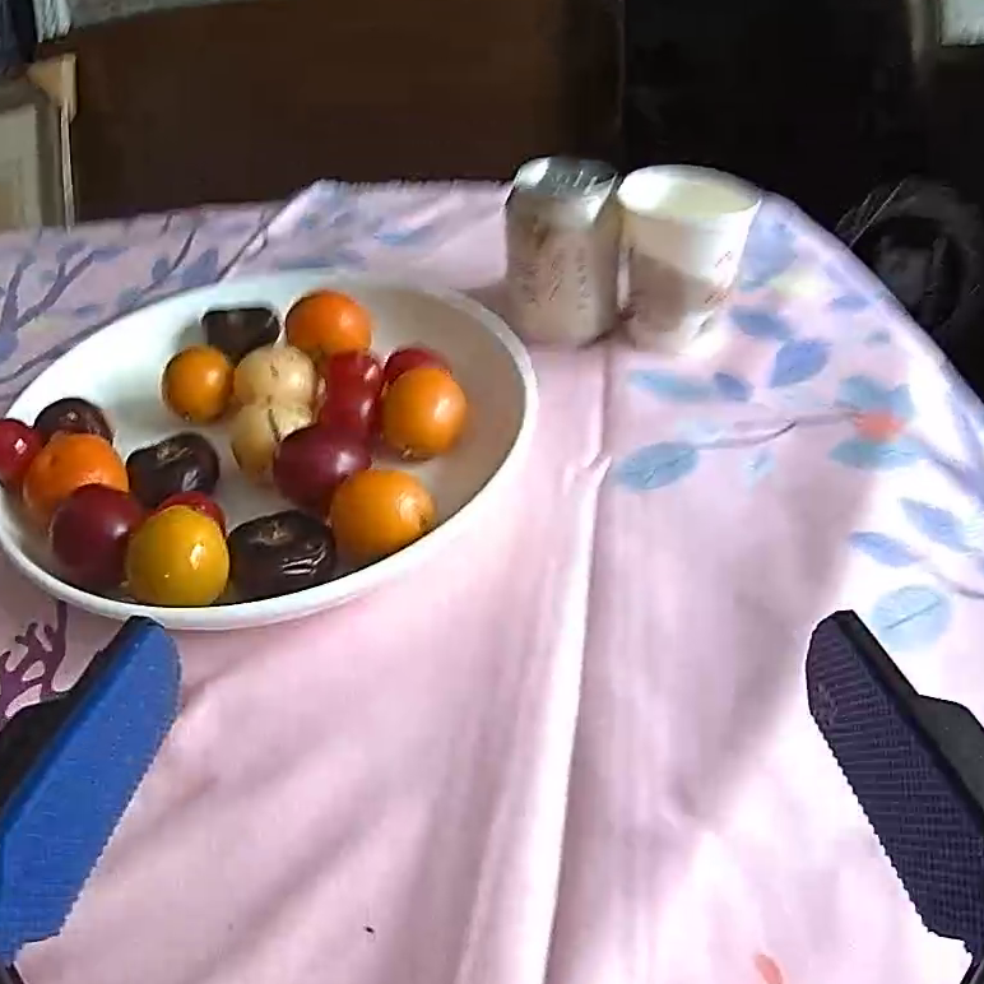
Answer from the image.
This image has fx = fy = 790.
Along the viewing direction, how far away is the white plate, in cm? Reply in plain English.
I'd say 40 centimetres.
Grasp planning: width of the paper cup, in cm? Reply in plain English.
6 centimetres wide.
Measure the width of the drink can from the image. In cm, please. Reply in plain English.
My estimate is 6 centimetres.
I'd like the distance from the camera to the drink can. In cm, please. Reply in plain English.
It's 40 centimetres away.
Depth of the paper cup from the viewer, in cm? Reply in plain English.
It's about 39 centimetres away.
